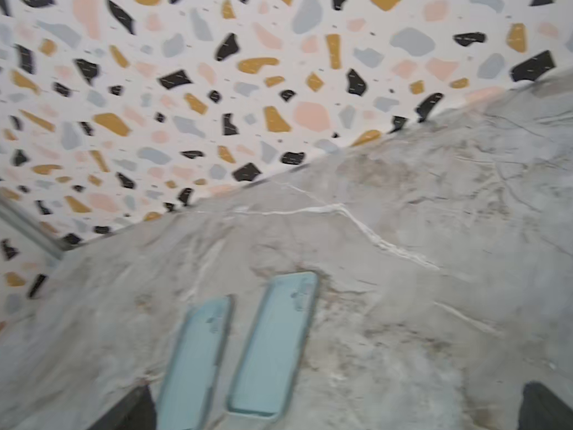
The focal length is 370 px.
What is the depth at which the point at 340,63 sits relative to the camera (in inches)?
21.12

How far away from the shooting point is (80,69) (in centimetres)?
63.5

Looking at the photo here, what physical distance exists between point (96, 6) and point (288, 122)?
12.26 inches

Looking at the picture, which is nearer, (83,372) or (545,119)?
(545,119)

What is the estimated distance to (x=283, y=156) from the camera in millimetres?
670

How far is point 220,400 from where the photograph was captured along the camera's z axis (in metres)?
0.413

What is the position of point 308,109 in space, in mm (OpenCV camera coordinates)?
(39, -162, 598)

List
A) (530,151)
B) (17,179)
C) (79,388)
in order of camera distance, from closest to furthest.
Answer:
1. (530,151)
2. (79,388)
3. (17,179)

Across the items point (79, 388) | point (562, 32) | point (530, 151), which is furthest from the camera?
point (79, 388)

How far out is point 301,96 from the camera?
1.920ft

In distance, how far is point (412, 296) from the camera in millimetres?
357

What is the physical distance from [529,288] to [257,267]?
1.083 feet

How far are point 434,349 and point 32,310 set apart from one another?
0.790 metres

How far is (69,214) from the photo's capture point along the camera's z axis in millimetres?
892

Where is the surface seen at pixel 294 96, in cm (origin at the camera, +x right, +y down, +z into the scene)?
(1.7, -17.7, 58.8)

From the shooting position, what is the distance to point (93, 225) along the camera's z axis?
903mm

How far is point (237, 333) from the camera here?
0.464m

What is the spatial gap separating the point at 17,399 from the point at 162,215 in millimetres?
339

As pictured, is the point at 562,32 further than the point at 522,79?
No

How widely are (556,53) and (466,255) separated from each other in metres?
0.330

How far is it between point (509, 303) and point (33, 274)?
3.170 ft

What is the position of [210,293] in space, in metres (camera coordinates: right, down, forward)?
(-0.099, 0.099, 0.541)
